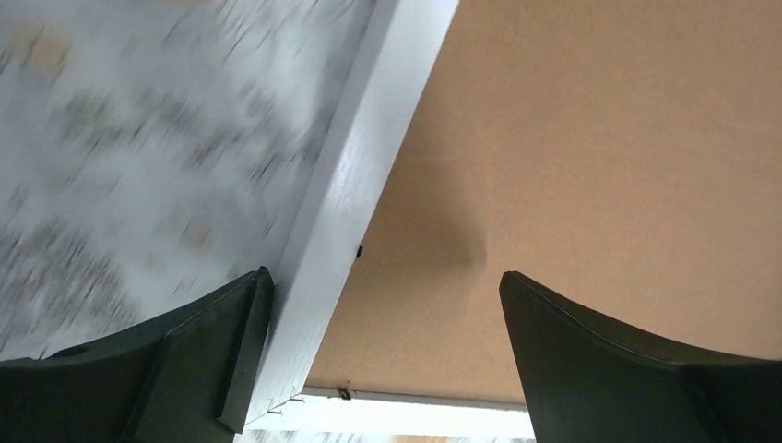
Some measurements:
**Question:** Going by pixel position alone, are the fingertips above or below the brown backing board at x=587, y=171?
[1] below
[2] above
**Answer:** 1

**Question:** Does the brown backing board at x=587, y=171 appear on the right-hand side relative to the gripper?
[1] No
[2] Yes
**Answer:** 2

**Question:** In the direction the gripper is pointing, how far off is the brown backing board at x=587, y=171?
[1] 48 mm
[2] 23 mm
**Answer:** 1

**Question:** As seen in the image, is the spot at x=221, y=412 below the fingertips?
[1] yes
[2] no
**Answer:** 1

